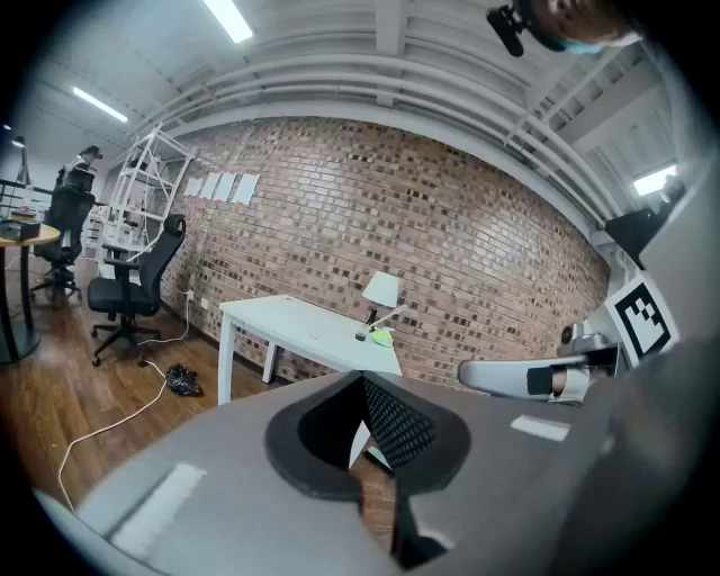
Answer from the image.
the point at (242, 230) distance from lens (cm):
122
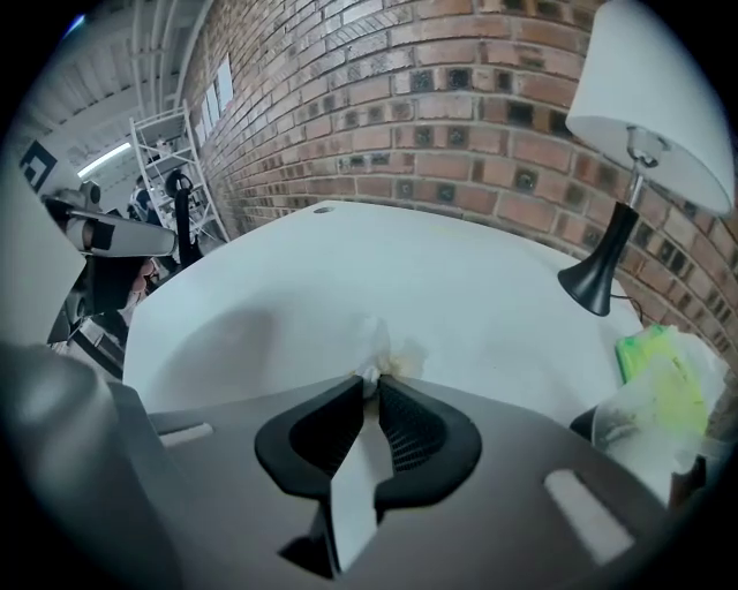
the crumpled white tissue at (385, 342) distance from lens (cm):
14
